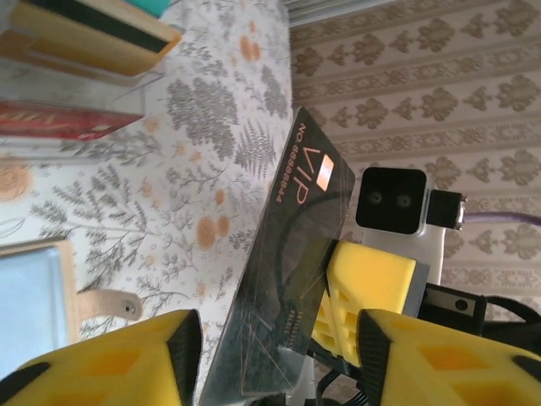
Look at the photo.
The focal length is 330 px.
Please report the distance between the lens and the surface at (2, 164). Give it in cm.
I'd estimate 20 centimeters.
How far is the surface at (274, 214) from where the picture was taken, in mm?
The depth is 93 millimeters.
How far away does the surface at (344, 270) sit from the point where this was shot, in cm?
The surface at (344, 270) sits about 13 centimeters away.
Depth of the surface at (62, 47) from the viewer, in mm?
The depth is 172 millimeters.
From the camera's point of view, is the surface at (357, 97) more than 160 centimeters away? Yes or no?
No
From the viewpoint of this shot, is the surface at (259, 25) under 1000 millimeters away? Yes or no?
Yes
